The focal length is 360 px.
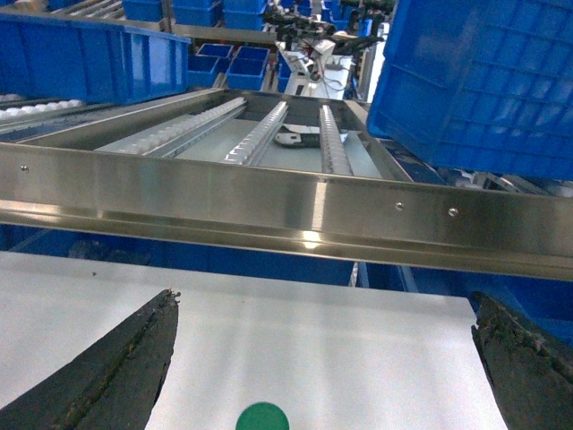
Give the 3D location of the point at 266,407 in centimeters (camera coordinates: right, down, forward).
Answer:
(-2.1, 13.9, 26.4)

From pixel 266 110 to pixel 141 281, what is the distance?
0.931 metres

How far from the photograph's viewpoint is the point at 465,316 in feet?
1.506

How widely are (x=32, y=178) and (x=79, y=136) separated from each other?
0.473 feet

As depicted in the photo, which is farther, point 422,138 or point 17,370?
point 422,138

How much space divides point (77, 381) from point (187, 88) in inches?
51.21

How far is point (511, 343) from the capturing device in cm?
8.4

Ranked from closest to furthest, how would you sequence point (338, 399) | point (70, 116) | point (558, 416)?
point (558, 416)
point (338, 399)
point (70, 116)

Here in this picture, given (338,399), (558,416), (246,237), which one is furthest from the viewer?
(246,237)

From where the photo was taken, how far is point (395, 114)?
1.701 feet

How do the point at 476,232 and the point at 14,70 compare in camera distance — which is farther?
the point at 14,70

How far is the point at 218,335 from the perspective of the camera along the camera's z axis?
1.325 feet

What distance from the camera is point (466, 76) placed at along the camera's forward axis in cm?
38.2

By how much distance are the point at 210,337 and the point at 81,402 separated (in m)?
0.357

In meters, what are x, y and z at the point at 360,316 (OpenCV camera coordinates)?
(0.082, 0.119, 0.445)

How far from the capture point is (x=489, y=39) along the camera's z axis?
364mm

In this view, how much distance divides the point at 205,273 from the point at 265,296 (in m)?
0.091

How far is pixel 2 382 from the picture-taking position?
0.342 meters

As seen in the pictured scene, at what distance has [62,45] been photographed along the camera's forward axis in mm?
790

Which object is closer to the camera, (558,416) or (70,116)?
(558,416)

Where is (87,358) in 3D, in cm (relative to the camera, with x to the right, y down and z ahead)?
(-4.1, 2.8, 7.1)

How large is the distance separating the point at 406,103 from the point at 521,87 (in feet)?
0.453

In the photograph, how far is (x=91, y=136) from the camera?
53.5 centimetres
